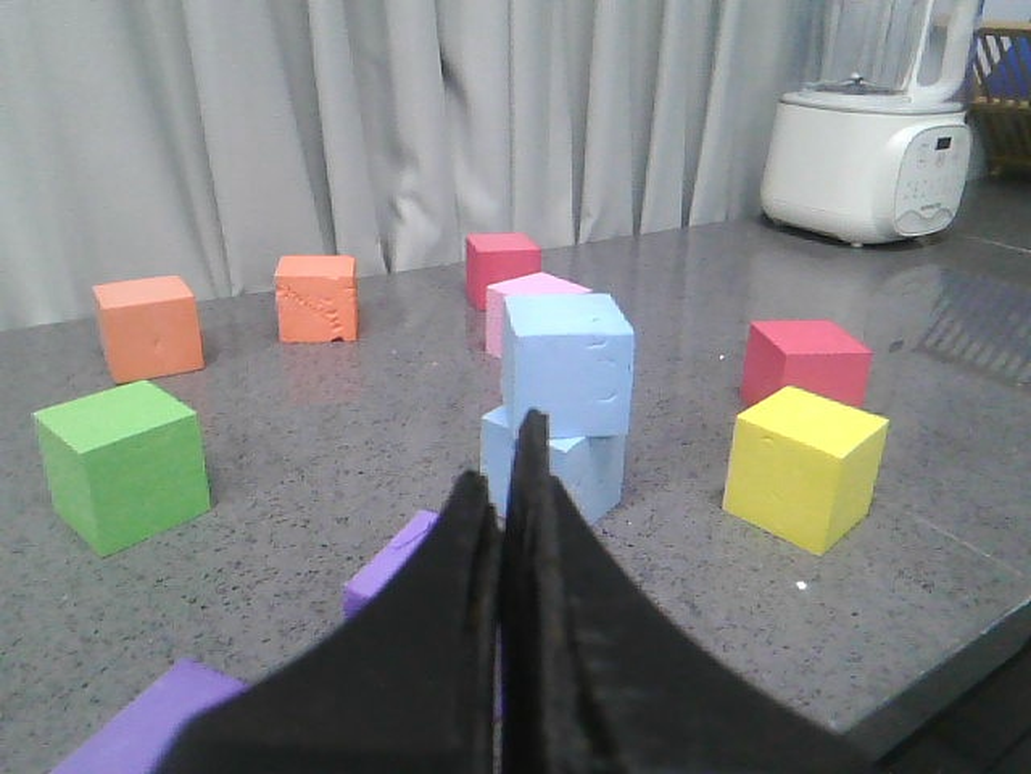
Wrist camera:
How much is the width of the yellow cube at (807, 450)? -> approximately 8.3 cm
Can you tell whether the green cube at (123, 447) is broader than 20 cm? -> no
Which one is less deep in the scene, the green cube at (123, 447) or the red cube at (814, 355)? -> the green cube
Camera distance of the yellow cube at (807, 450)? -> approximately 41.1 cm
